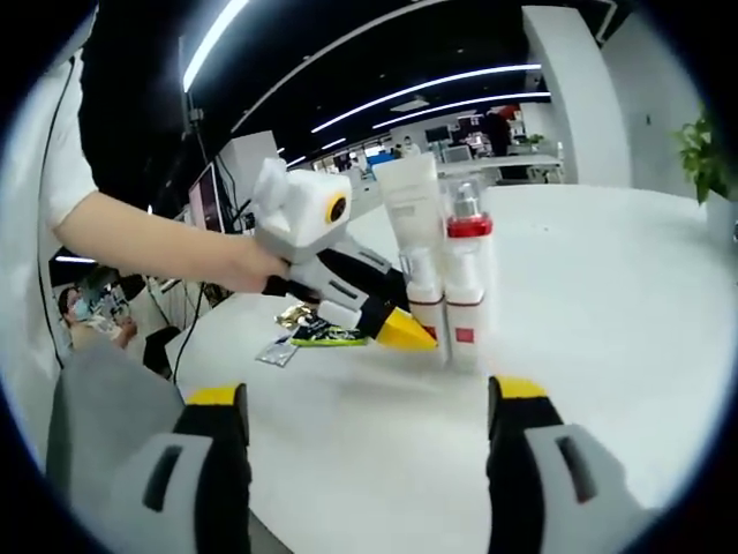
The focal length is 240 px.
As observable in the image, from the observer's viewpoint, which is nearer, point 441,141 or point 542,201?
point 542,201

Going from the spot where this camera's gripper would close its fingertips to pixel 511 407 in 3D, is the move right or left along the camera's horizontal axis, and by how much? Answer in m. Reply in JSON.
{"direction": "right", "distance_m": 0.043}

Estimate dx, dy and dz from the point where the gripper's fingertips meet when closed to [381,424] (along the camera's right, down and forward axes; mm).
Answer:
(1, 69, 49)

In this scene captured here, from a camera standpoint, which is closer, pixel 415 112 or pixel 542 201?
pixel 542 201

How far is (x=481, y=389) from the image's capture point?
175 millimetres

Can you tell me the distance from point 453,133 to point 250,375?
17.056ft

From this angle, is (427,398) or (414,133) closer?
(427,398)

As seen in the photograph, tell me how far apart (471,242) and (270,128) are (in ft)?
17.62

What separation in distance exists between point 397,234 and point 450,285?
0.264 feet

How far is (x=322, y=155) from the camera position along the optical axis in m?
5.04

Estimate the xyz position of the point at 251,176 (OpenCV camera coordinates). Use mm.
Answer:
(-2127, -1849, 3864)

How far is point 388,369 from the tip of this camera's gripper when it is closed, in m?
0.11

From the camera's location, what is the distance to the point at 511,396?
0.241 feet

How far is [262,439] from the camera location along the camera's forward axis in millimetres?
181

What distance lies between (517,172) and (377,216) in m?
2.63

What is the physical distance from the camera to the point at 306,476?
140 millimetres

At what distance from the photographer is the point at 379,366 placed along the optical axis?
0.790 ft

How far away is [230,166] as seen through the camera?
3764mm

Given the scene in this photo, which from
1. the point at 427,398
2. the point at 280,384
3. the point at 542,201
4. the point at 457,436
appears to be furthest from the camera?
the point at 542,201

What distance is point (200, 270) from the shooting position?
189 millimetres

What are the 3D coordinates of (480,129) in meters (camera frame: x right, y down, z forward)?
(2.162, -2.778, 3.633)

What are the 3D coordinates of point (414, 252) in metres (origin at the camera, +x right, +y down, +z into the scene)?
(0.035, -0.017, 0.174)

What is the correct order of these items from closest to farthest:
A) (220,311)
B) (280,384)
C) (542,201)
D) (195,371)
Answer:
(280,384)
(195,371)
(220,311)
(542,201)

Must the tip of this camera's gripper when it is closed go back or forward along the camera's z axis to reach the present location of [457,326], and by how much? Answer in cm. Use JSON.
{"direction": "forward", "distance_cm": 4.6}

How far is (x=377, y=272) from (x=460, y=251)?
8.6 cm

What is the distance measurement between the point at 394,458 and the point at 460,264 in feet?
0.50

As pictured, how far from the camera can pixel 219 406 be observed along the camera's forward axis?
0.07 metres
